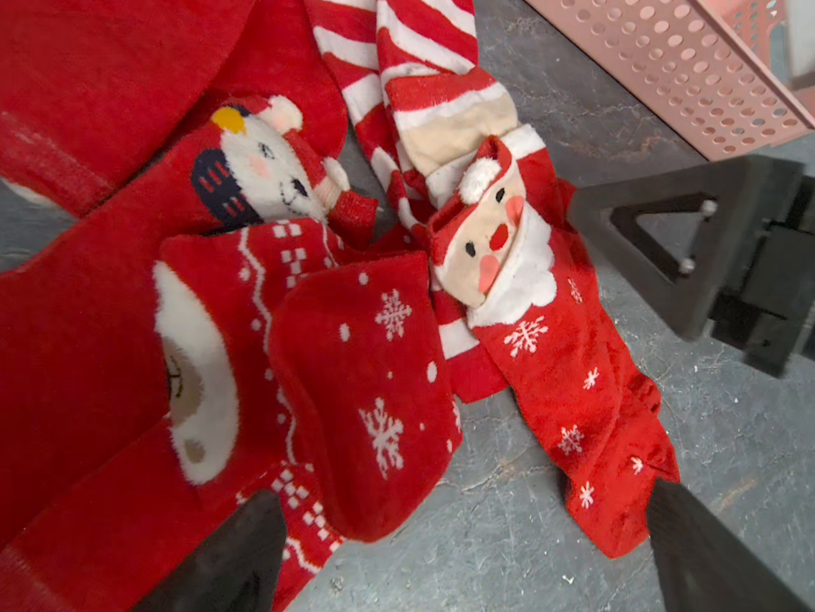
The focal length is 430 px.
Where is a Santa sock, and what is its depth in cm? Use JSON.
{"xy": [510, 263], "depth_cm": 21.0}
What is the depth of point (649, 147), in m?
0.35
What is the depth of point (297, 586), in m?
0.16
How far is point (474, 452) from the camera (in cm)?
21.5
